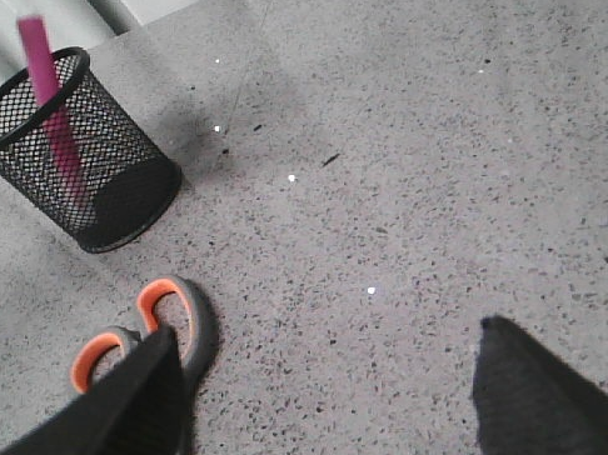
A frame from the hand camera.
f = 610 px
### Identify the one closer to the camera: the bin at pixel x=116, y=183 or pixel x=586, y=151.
pixel x=586, y=151

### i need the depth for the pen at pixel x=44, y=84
about 35.1 cm

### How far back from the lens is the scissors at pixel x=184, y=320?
about 31.5 cm

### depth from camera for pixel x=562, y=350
about 20.8 cm

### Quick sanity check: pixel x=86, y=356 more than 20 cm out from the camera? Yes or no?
yes

